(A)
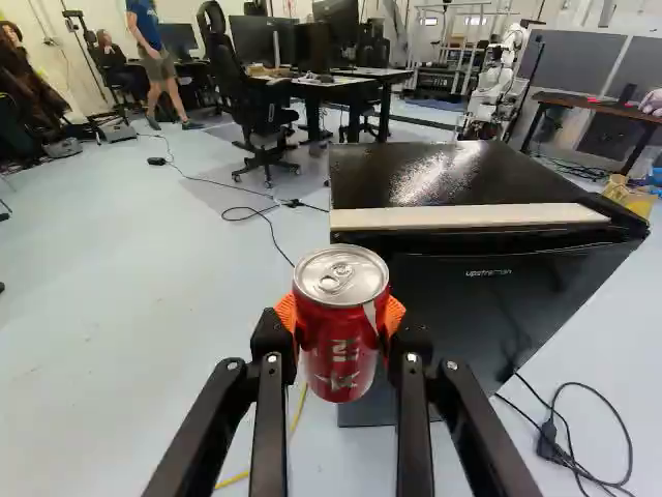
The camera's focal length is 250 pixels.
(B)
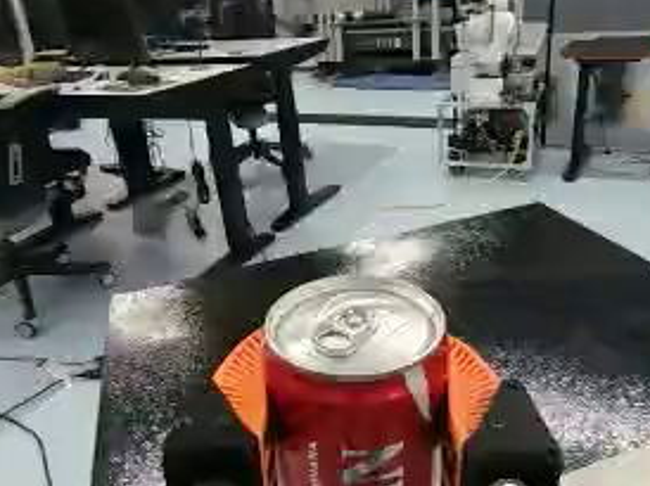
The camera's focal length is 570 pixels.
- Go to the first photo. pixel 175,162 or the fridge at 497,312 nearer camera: The fridge at 497,312
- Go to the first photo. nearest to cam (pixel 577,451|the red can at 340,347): The red can at 340,347
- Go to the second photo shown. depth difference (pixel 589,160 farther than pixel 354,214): 0.43 m
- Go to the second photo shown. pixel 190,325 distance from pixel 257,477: 0.38 m
